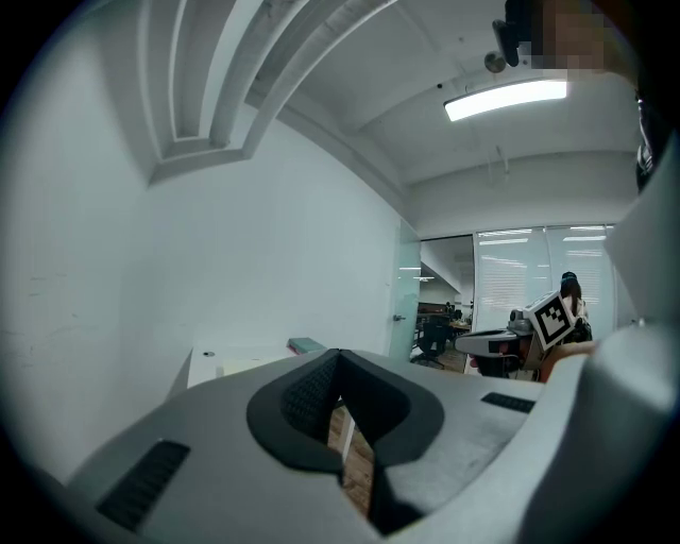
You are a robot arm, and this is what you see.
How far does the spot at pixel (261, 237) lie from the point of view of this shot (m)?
1.02 m
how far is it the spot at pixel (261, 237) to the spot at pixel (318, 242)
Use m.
0.47 m
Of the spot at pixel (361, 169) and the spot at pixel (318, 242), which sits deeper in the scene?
The spot at pixel (361, 169)
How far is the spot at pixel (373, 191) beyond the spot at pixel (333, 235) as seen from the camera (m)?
0.49 m
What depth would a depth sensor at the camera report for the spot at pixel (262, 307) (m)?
1.01 m
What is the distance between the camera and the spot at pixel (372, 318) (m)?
1.85 m
